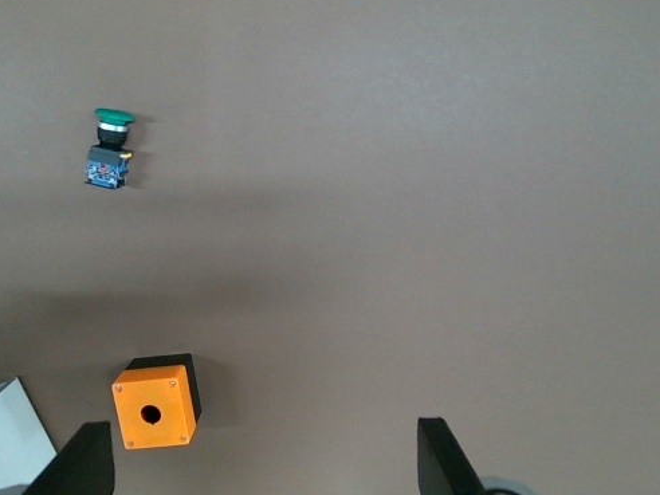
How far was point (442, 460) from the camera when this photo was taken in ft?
0.414

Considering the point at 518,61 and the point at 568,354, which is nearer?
the point at 518,61

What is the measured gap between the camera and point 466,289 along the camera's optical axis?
582mm

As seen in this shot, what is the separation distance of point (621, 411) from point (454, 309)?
235 mm

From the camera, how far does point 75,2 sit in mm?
506

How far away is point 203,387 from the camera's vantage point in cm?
60.1

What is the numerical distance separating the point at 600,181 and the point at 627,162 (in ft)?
0.106

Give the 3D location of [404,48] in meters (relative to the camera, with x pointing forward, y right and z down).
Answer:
(0.526, 0.075, -0.201)

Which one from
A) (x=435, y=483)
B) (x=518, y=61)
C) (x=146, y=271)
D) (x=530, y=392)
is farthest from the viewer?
(x=530, y=392)

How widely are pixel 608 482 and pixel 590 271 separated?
26.5 cm

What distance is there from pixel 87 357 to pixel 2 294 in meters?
0.121

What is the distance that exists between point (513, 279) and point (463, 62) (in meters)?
0.238

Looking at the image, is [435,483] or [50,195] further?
[50,195]

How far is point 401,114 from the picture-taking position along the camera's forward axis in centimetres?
54.0

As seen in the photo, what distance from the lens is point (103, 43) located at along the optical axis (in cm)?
51.6

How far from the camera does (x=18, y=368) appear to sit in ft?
1.936

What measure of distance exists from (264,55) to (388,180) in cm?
18.1

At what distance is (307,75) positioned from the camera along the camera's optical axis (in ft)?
1.734

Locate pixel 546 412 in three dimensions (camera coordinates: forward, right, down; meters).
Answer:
(0.617, 0.251, 0.191)

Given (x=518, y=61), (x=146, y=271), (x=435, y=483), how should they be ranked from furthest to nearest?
(x=146, y=271), (x=518, y=61), (x=435, y=483)

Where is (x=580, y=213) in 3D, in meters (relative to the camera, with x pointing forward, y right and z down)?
(0.567, 0.266, -0.036)

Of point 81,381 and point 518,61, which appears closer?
point 518,61

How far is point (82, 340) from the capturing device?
58.5 centimetres
